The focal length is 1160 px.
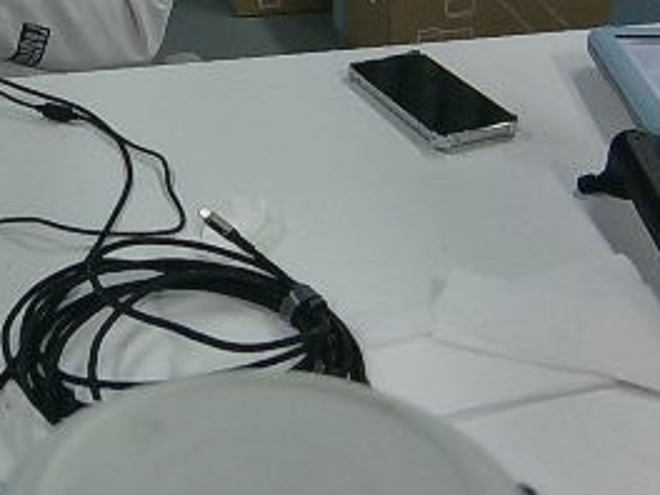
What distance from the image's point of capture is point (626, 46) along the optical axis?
1.058 meters

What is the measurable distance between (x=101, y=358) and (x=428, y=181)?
1.035 ft

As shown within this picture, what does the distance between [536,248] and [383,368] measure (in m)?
0.175

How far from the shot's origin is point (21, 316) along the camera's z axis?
762 mm

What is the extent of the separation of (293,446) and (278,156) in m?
0.822

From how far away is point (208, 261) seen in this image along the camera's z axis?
82.1 cm

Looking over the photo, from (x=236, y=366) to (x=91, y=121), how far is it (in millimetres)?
377

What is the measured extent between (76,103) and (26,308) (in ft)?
1.031

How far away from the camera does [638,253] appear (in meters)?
0.845

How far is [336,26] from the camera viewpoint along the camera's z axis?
9.651 ft

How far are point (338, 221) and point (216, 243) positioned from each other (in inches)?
3.68

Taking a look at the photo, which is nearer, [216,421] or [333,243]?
[216,421]

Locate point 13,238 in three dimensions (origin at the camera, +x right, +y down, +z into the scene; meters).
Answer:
(-0.232, -0.005, 0.841)

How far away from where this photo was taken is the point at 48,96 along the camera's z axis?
1025mm

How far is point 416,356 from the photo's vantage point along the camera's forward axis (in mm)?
747

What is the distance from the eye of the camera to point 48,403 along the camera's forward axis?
27.01 inches

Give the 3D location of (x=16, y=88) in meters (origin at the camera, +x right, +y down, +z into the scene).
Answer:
(-0.285, -0.144, 1.032)

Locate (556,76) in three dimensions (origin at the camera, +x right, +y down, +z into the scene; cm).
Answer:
(20.2, -15.5, 108.0)

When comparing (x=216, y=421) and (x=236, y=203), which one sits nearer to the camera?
(x=216, y=421)

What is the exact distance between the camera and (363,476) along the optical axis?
130 mm
